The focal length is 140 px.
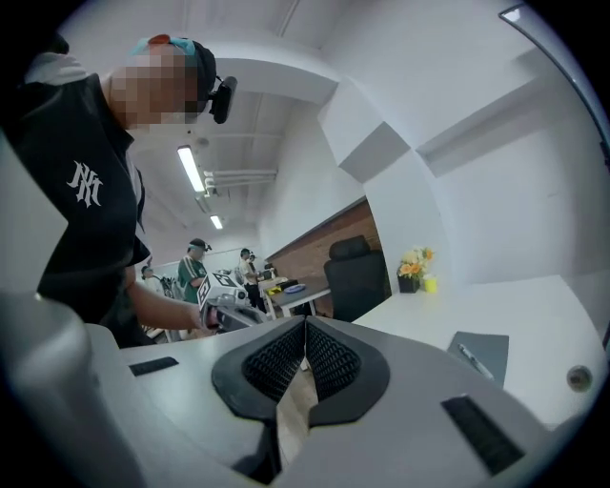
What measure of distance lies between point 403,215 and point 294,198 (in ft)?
5.031

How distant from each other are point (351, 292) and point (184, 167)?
2.575m

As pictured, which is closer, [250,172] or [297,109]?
[297,109]

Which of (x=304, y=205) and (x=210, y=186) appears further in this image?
(x=210, y=186)

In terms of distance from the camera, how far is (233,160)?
223.4cm

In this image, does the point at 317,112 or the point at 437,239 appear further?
the point at 317,112

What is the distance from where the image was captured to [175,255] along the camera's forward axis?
3573 mm

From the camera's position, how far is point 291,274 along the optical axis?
312.5cm

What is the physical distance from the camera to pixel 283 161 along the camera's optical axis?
2.058 metres

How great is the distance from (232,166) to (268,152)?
0.787m

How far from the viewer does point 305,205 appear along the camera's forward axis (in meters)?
1.755

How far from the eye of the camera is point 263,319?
0.246m

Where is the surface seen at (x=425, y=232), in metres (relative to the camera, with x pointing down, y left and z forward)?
(-0.057, -0.602, 0.608)

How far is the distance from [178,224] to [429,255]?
570.1cm

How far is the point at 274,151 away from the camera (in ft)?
7.166

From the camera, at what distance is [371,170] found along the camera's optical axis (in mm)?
785

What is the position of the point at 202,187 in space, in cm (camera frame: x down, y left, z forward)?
(-96.0, 179.0, 205.7)
